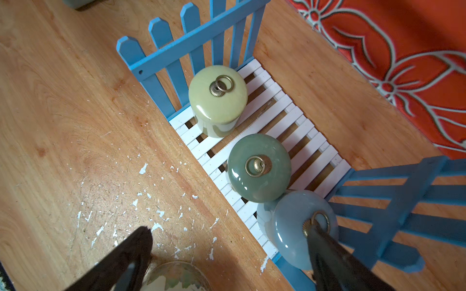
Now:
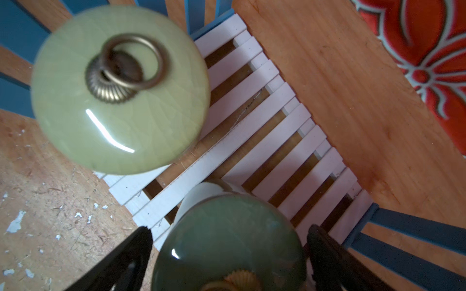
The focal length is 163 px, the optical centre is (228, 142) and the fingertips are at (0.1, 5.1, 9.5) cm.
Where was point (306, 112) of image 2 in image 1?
[300, 111]
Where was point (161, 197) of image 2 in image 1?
[216, 156]
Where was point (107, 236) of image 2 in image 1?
[186, 180]
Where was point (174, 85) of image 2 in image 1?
[236, 92]
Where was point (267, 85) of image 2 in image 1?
[274, 96]
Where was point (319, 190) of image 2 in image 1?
[310, 159]
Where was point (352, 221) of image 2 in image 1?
[335, 179]
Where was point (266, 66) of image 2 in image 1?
[273, 86]
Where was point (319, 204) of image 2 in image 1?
[310, 167]
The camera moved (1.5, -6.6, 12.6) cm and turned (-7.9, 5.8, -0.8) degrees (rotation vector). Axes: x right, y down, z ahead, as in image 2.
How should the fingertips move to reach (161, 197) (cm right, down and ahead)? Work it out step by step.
Match in image 1: (216, 156)
Lens distortion: small
Without the rotation = (216, 156) rotated by (7.9, -5.8, 0.8) degrees = (199, 133)
Shift in y = 133 - 197 = -64 px
Pixels from centre = 133 - 142 = -9 px
Depth = (focal length * move down - pixels from centre * move ahead) / shift = (163 * (-6.6) - (-9) * 12.6) / (-64) = (-1075.8 - (-113.4)) / (-64) = -962.4 / (-64) = 15.0 cm
Right of the camera: about -6.2 cm
Down from the camera: about 4.8 cm
Offset = (right, down, depth) - fingertips = (-6.2, 4.8, 15.0) - (0.1, 5.1, 9.5) = (-6.3, -0.3, 5.5) cm
Is that point where the fingertips would close? no
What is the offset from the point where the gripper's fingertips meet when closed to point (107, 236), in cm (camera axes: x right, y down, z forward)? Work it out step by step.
Match in image 1: (186, 180)
Lens distortion: small
Without the rotation = (186, 180) rotated by (7.9, -5.8, 0.8) degrees = (169, 157)
Shift in y = 157 - 236 = -79 px
Pixels from centre = 157 - 142 = 15 px
Depth = (focal length * move down - pixels from centre * move ahead) / shift = (163 * (-6.6) - 15 * 12.6) / (-79) = (-1075.8 - 189) / (-79) = -1264.8 / (-79) = 16.0 cm
Right of the camera: about -11.8 cm
Down from the camera: about 8.6 cm
Offset = (right, down, depth) - fingertips = (-11.8, 8.6, 16.0) - (0.1, 5.1, 9.5) = (-11.9, 3.5, 6.5) cm
Is that point where the fingertips would close? no
